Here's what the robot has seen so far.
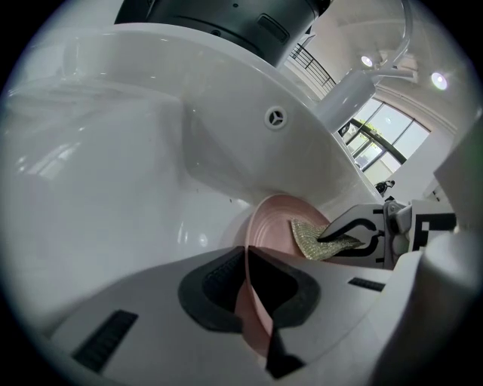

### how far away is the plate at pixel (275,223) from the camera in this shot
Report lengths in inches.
6.5 inches

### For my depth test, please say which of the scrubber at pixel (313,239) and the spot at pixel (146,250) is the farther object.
the scrubber at pixel (313,239)

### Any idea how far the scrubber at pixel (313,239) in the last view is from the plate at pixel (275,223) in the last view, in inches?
2.9 inches

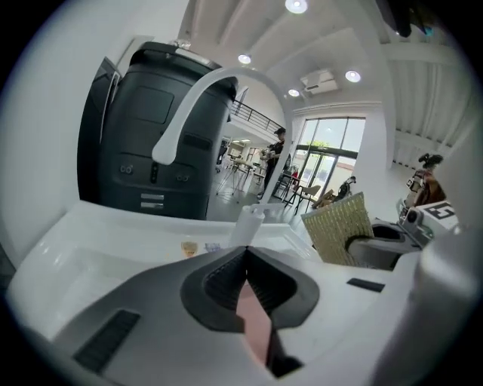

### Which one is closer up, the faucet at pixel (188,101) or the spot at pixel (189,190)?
the faucet at pixel (188,101)

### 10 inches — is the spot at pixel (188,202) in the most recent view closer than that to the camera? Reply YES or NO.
NO

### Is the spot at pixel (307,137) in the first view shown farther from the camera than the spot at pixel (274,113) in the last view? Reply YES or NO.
NO

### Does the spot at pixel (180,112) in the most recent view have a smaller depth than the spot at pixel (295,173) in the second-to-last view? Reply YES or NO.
YES

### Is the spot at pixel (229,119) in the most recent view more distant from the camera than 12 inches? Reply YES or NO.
YES

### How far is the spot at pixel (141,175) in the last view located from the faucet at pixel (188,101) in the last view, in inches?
16.2 inches

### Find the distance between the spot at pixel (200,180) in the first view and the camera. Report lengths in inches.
5.3 inches

